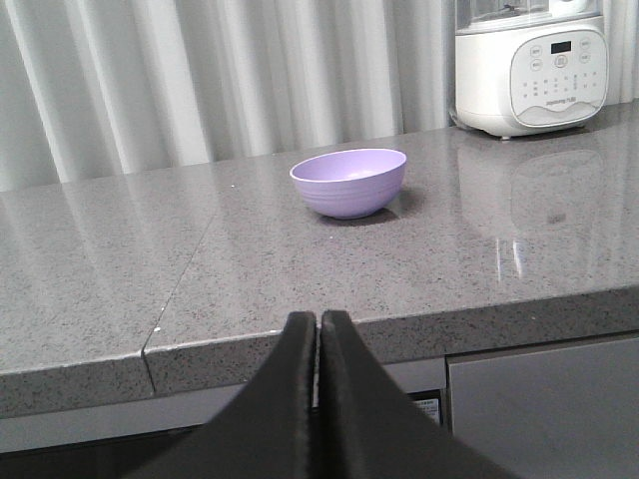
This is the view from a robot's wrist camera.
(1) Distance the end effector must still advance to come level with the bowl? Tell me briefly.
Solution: Estimated 0.396 metres.
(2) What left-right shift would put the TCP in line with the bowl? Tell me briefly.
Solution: Close to 0.030 metres to the right.
